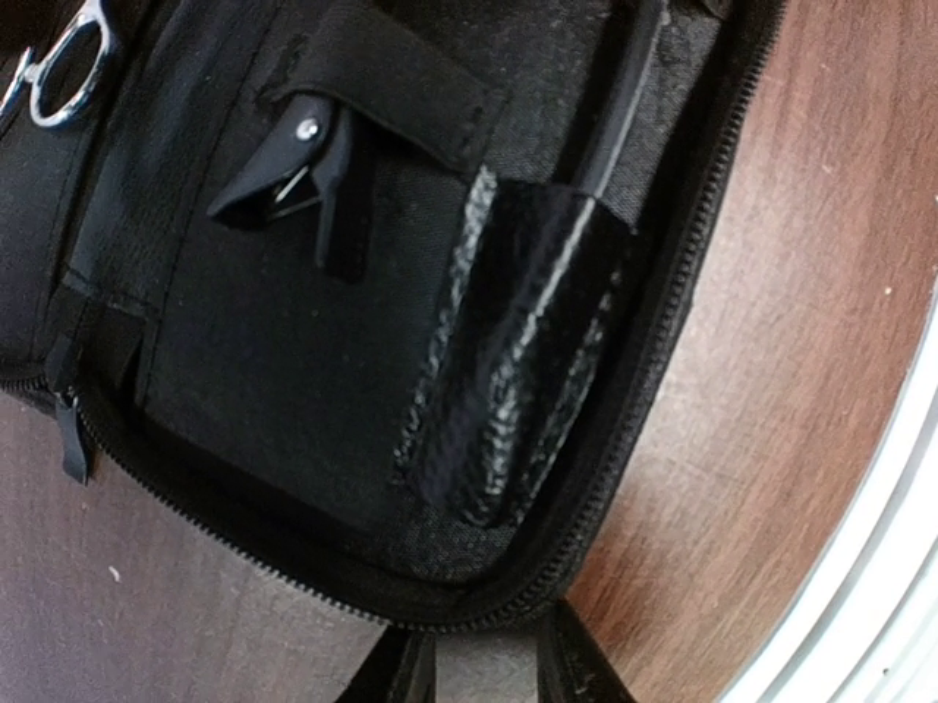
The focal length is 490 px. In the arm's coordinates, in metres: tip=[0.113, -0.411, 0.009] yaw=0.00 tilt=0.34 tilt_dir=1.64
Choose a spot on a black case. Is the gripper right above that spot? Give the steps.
Black case: pixel (389, 384)
Going straight down, the gripper lands at: (486, 621)
Gap right in the picture ≈ -0.017 m
Gap up in the picture ≈ 0.050 m
Picture right, in the arm's axes = (cos(yaw), sin(yaw)) = (cos(0.00), sin(0.00)) = (1.000, 0.000)
Picture up, in the arm's axes = (-sin(yaw), cos(yaw)) = (0.000, 1.000)
Move = gap right * picture right + gap up * picture up = -0.017 * (1.000, 0.000) + 0.050 * (0.000, 1.000) = (-0.017, 0.050) m
New position = tip + move = (0.113, -0.411) + (-0.017, 0.050) = (0.096, -0.361) m
Distance to move = sqrt((-0.017)^2 + 0.050^2) = 0.053 m
Lined up (within 0.02 m)? 0.053 >= 0.02, so no
